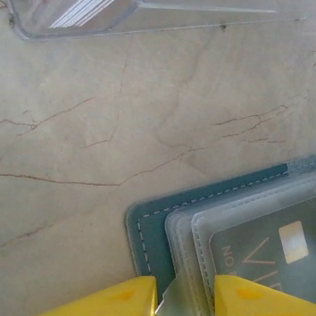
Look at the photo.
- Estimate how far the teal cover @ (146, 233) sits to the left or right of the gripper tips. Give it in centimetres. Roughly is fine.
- It comes to 1 cm left.
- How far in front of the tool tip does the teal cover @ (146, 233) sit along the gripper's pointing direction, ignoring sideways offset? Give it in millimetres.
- Approx. 10 mm.
